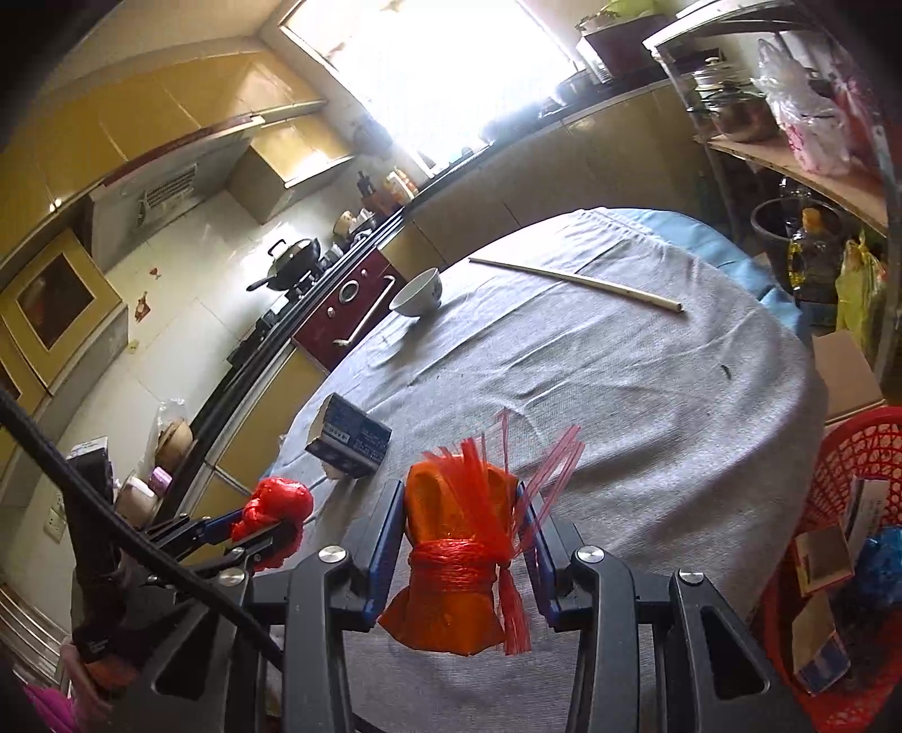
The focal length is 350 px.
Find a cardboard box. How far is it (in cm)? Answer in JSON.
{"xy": [345, 438], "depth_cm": 37.5}
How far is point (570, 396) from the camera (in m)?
0.280
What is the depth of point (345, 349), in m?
1.028
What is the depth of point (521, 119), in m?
1.135
